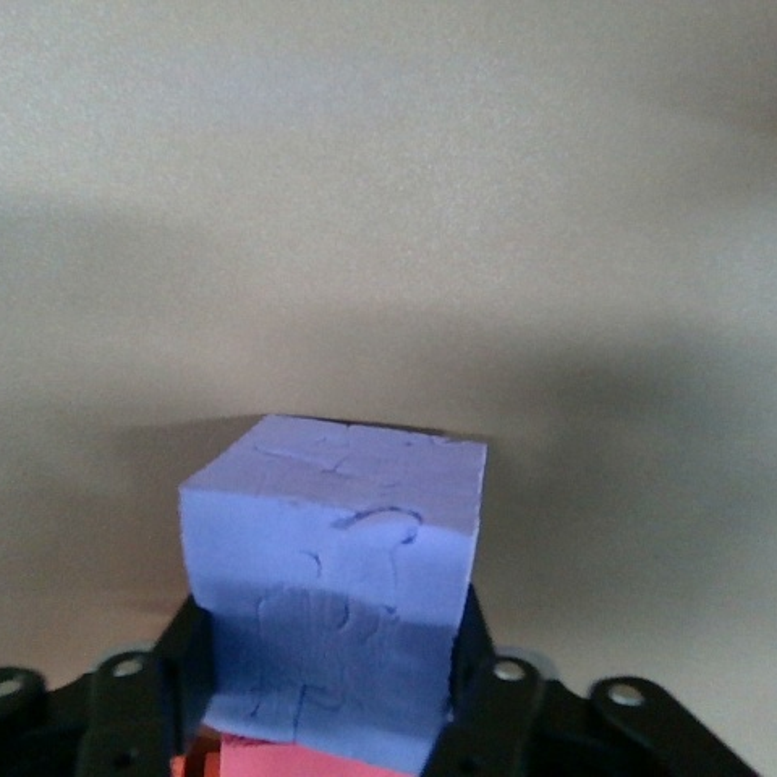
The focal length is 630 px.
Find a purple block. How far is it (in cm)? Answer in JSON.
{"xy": [331, 533], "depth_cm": 12.1}
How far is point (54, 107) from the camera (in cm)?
15.1
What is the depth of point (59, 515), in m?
0.178
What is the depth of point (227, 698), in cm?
13.8
